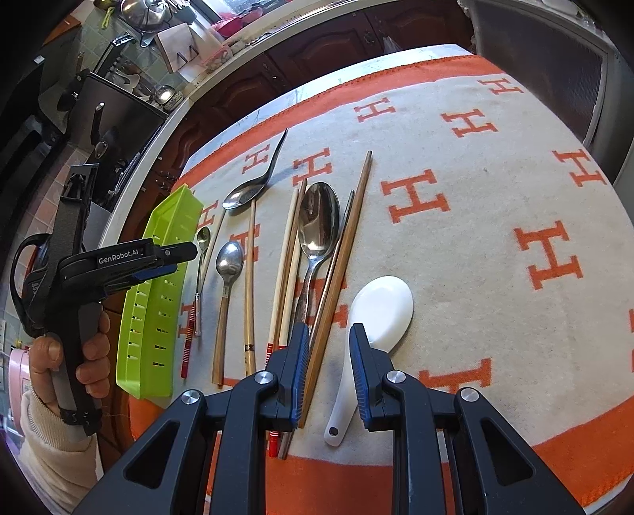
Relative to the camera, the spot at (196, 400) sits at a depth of 6 cm.
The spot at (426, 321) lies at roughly 14 cm from the camera.
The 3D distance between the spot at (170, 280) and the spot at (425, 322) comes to 29 cm.
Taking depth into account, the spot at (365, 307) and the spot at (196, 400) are 11 cm apart.
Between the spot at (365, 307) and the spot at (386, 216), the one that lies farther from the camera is the spot at (386, 216).
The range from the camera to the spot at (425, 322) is 14 cm.
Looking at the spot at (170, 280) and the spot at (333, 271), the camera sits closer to the spot at (333, 271).
